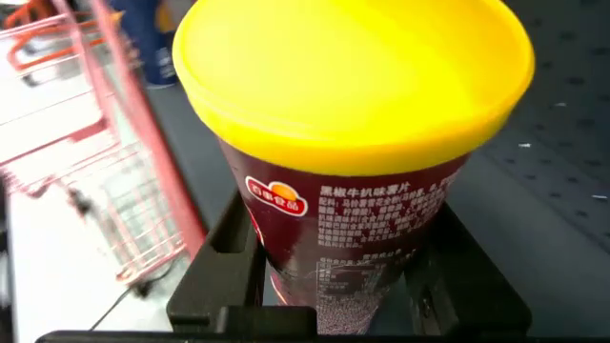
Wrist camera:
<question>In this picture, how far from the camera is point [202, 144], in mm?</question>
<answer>Looks like 341 mm.</answer>
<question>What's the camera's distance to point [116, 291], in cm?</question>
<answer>It's roughly 110.2 cm from the lens.</answer>
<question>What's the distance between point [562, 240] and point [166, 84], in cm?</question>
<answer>45.9 cm</answer>
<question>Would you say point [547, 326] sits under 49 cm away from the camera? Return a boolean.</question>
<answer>true</answer>
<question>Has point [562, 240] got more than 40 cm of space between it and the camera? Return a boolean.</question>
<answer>false</answer>
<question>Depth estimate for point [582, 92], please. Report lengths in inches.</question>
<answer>9.8 in or so.</answer>
